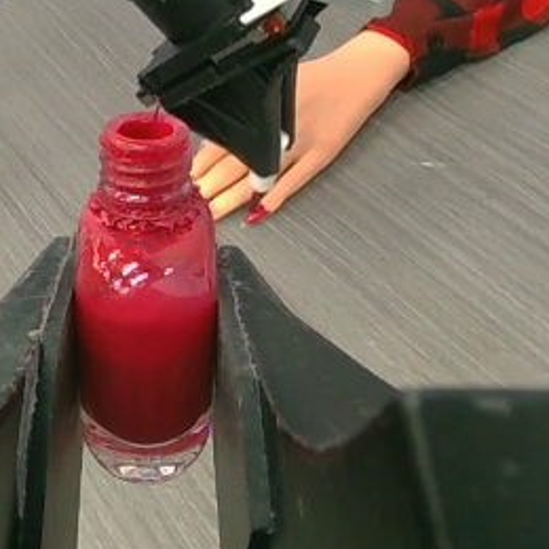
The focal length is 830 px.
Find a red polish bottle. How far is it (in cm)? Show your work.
Position in the image: (148, 233)
Opposite edges: (74, 296), (216, 296)
Size in the image = 216 - 74 = 142 px
Real size ~ 1.9 cm
Distance from the camera = focal length * real size / size in the image = 830 * 1.9 / 142 = 11.1 cm
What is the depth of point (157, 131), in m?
0.112
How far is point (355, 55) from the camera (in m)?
0.579
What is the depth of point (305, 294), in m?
0.493
